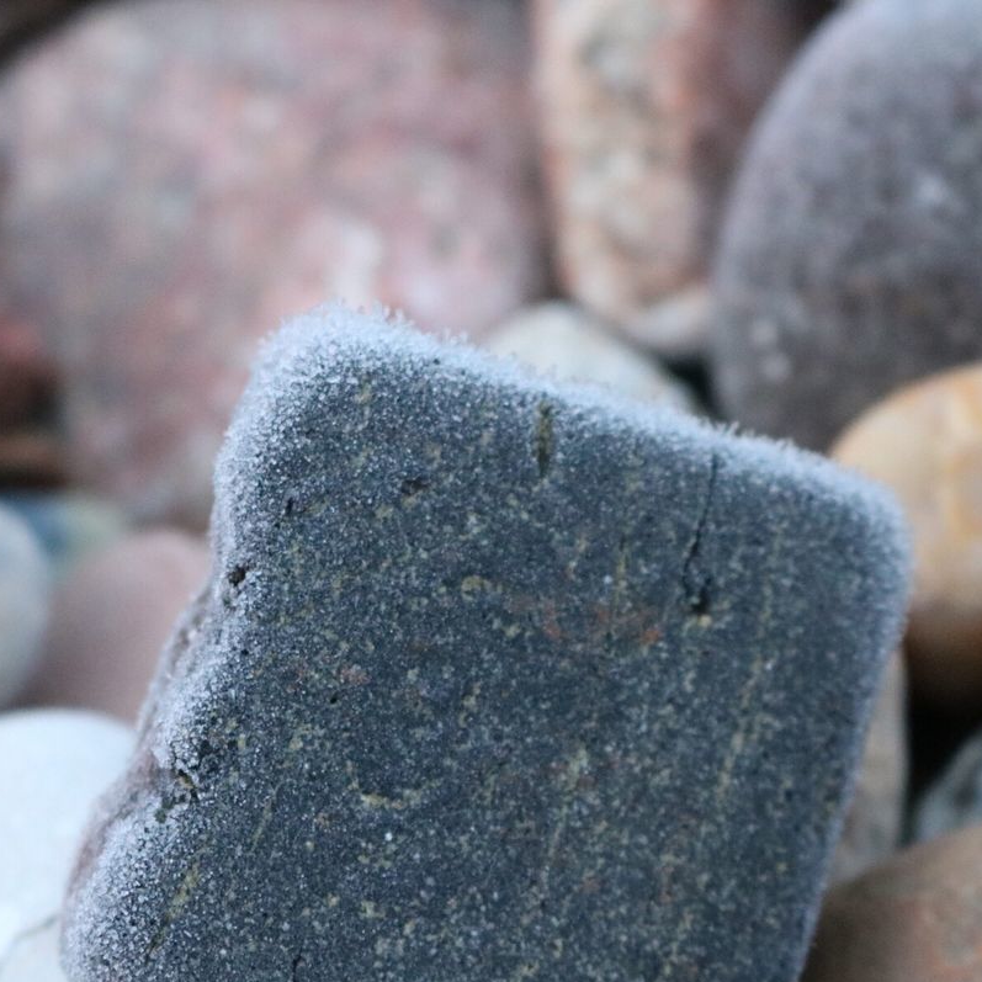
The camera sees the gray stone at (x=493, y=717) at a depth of 104 millimeters.
